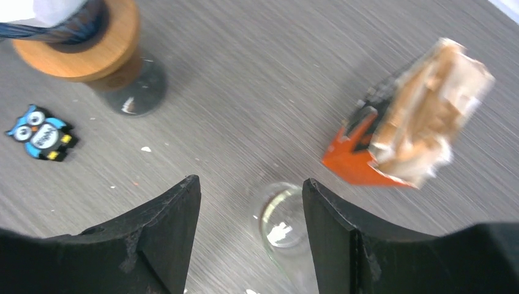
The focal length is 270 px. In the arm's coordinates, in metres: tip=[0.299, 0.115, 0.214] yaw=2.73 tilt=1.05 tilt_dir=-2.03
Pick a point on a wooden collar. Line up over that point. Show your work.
Wooden collar: at (79, 46)
Where the gripper would land: (241, 190)
Gap right in the image ≈ -0.135 m
Gap up in the image ≈ 0.112 m
Image right, in the arm's axes = (cos(yaw), sin(yaw)) = (cos(2.73), sin(2.73)) = (-0.916, 0.400)
Image up, in the arm's axes = (-sin(yaw), cos(yaw)) = (-0.400, -0.916)
Move = gap right · image right + gap up · image up = -0.135 · (-0.916, 0.400) + 0.112 · (-0.400, -0.916) = (0.079, -0.157) m
Target = tip + move = (0.299, 0.115) + (0.079, -0.157) = (0.378, -0.042) m
Distance to move = √(0.079² + (-0.157)²) = 0.176 m
Lined up to begin with (within 0.02 m)? 0.176 ≥ 0.02, so no
